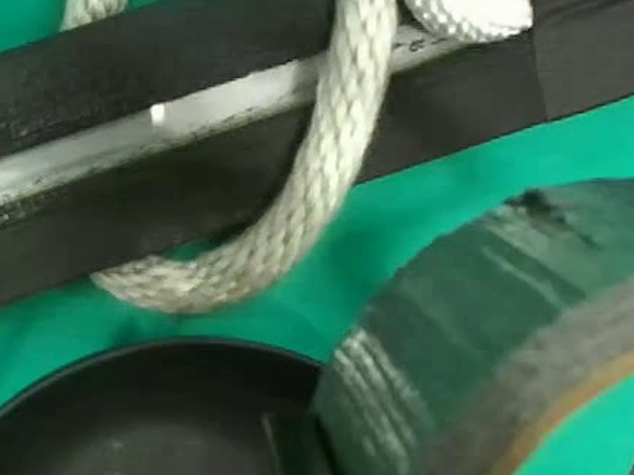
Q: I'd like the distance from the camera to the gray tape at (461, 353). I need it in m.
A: roughly 0.131 metres
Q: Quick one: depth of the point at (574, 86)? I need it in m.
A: roughly 0.338 metres
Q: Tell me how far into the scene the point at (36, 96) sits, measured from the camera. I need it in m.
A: roughly 0.298 metres
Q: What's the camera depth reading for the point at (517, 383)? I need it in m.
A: roughly 0.121 metres
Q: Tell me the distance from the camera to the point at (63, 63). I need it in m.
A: roughly 0.299 metres
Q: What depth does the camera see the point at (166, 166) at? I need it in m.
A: roughly 0.309 metres
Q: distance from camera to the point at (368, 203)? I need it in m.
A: roughly 0.355 metres
